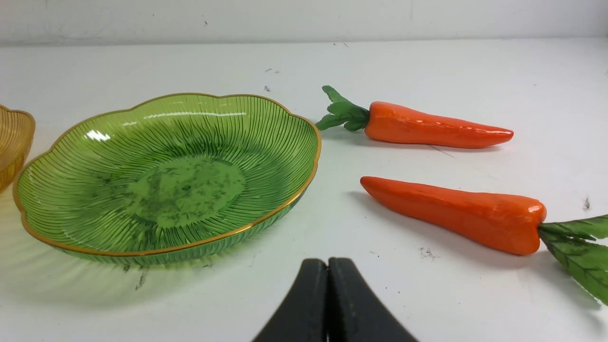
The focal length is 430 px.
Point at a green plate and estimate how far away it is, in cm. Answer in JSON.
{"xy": [71, 190], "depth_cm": 36.3}
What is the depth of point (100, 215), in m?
0.36
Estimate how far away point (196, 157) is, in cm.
43.1
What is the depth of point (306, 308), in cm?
8.7
